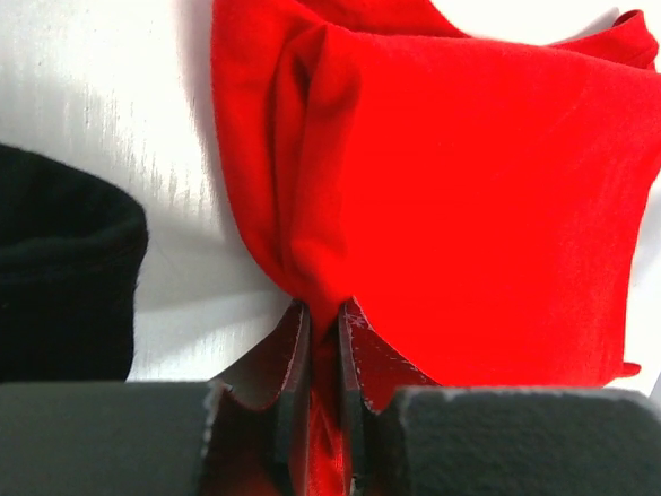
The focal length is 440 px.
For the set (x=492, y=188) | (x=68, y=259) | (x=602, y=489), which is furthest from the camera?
(x=492, y=188)

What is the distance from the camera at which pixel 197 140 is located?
0.118 meters

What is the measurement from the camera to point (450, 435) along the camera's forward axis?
3.1cm

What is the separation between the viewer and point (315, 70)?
0.121 metres

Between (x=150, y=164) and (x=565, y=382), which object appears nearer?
(x=150, y=164)

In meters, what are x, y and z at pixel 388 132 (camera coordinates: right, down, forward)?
(0.019, -0.038, 0.146)

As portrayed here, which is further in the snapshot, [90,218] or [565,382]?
[565,382]

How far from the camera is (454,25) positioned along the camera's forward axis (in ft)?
0.497

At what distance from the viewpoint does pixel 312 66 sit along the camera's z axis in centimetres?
12.2

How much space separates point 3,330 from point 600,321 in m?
0.313

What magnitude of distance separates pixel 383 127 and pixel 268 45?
4.5 cm

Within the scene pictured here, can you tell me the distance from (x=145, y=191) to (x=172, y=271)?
0.024m

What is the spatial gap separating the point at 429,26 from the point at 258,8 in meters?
0.063

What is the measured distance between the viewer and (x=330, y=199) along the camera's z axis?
133 mm

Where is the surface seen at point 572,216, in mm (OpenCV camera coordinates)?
(125, -16, 228)

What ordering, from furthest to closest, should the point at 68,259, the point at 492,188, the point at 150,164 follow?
the point at 492,188, the point at 150,164, the point at 68,259

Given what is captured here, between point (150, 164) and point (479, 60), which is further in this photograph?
point (479, 60)

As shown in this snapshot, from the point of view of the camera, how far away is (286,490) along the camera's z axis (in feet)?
0.218

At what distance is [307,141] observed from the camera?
127mm

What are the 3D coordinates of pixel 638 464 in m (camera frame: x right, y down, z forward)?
(0.021, 0.015, 0.030)

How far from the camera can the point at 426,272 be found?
179 mm

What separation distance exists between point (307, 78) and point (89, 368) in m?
0.091
